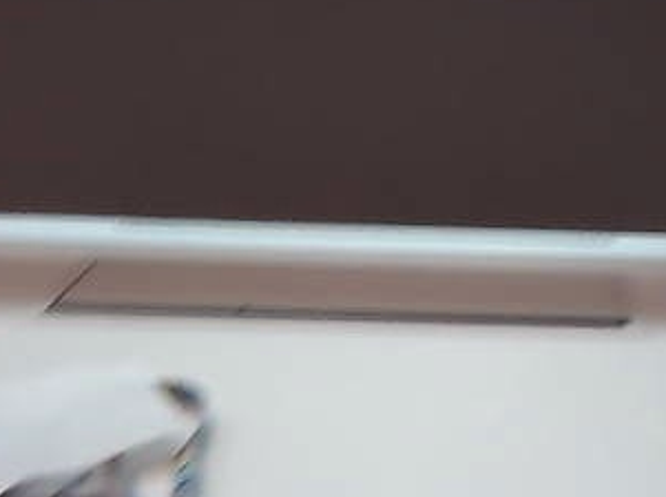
How far off is the spot at <184, 237> from whoever took this picture? Tell me briefly. I'd estimate 813 mm.
Is the spot at <565, 239> nearer the camera than the spot at <602, 345> is? (yes/no) no
Where along the depth axis is the spot at <361, 308>, counting from the camera? Tell me briefly. I'd estimate 668 mm.
Let me know whether the spot at <481, 301> is farther from the camera than 500 mm. (yes/no) yes
how far away is the spot at <456, 113> from the spot at <184, 237>
Tell me briefly. They're about 241 mm apart.
Roughly how far is the spot at <361, 308> from the spot at <602, 345> in the actual scene? Tell me briefly. It's about 162 mm.
Tell me if the spot at <456, 113> is beyond 540 mm from the camera. (yes/no) yes
